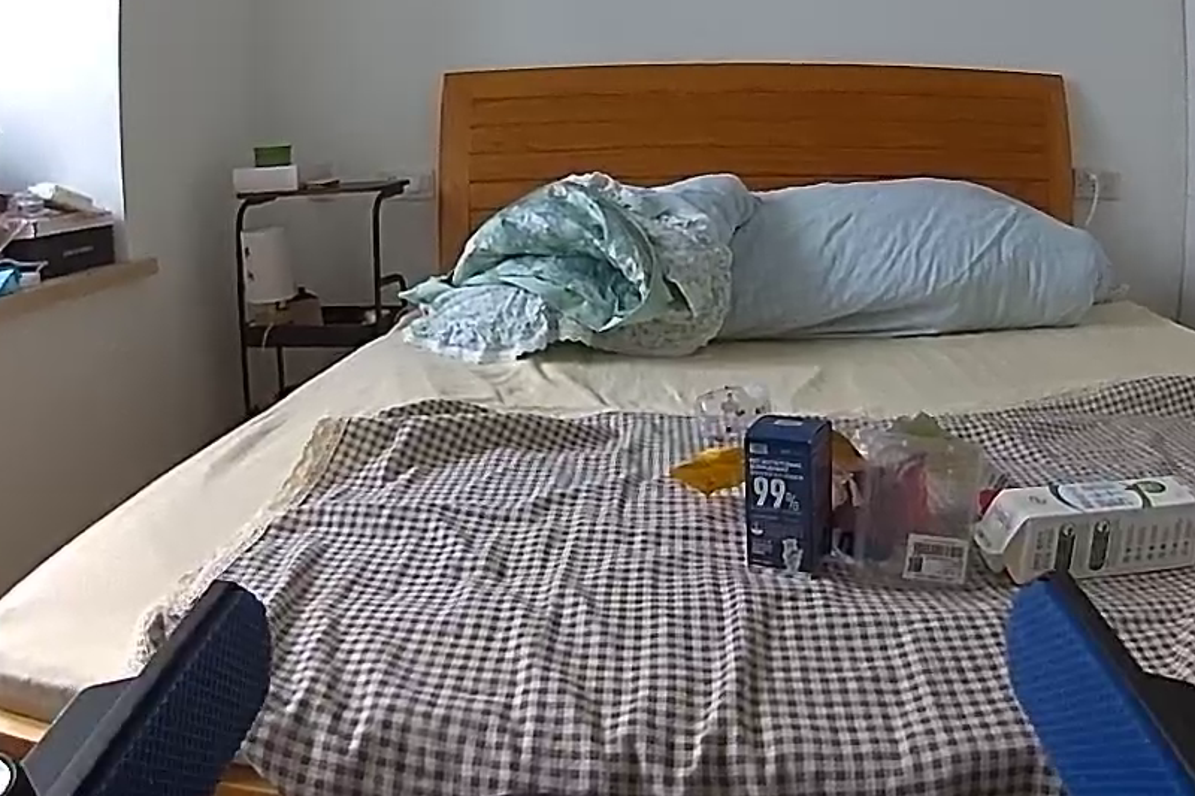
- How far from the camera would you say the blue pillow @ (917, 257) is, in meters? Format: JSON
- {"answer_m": 1.775}
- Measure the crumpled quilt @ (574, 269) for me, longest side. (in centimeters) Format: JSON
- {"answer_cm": 53.9}
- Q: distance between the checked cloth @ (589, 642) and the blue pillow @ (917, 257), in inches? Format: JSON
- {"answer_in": 52.0}
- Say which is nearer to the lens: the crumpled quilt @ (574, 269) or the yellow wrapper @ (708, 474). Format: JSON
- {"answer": "yellow wrapper"}
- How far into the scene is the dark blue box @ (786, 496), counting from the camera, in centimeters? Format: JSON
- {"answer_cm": 76.0}
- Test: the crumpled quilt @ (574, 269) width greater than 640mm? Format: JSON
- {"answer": false}
